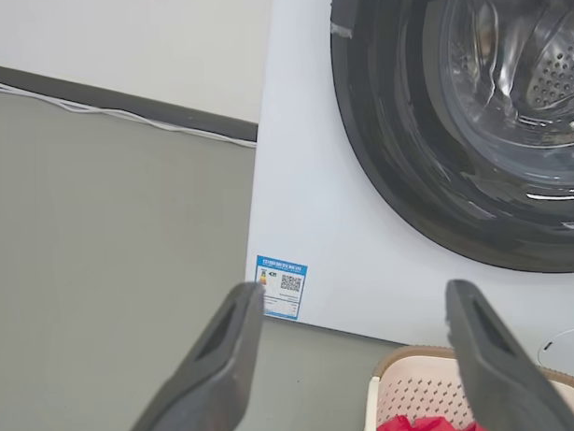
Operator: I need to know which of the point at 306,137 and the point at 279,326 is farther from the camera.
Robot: the point at 279,326
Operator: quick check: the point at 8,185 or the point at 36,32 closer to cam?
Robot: the point at 8,185
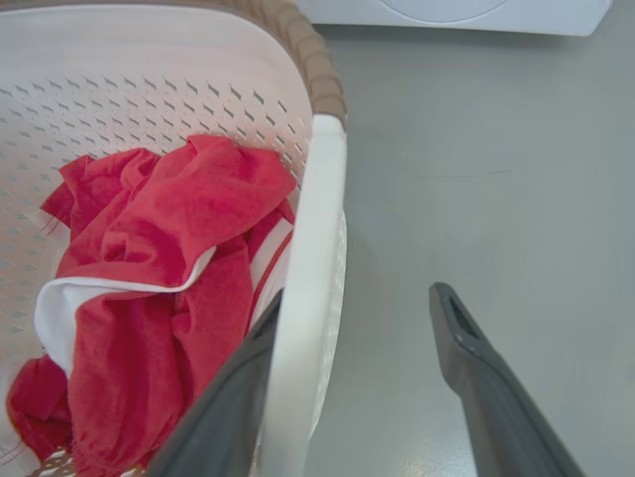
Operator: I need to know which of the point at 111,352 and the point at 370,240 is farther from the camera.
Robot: the point at 370,240
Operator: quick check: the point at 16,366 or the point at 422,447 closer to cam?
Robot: the point at 16,366
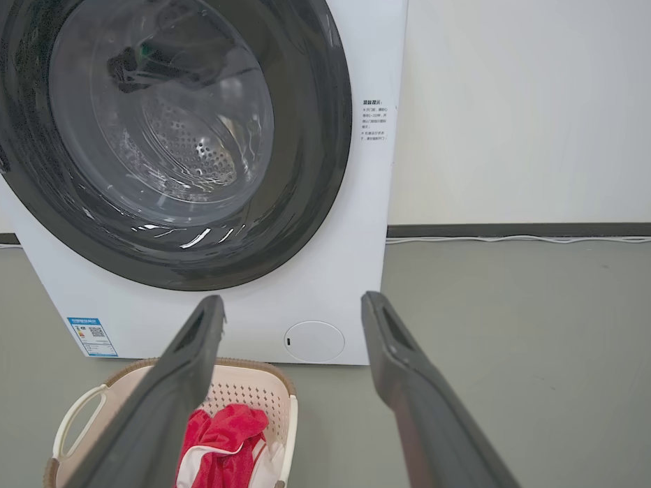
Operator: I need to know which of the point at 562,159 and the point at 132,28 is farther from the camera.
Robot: the point at 562,159
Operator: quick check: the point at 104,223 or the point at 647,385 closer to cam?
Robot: the point at 104,223
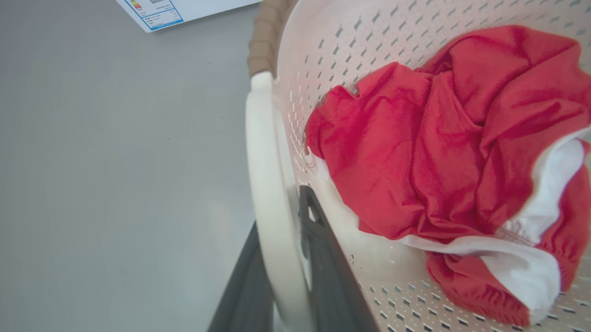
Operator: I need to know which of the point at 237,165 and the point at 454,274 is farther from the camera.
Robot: the point at 237,165
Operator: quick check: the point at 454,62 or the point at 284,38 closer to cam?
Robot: the point at 284,38
